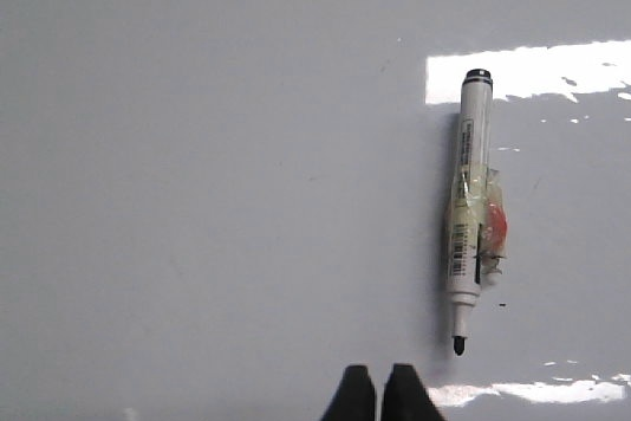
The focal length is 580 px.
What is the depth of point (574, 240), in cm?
28.4
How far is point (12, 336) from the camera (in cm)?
26.9
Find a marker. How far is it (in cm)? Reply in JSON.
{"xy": [470, 167], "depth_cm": 26.8}
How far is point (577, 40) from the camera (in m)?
0.315
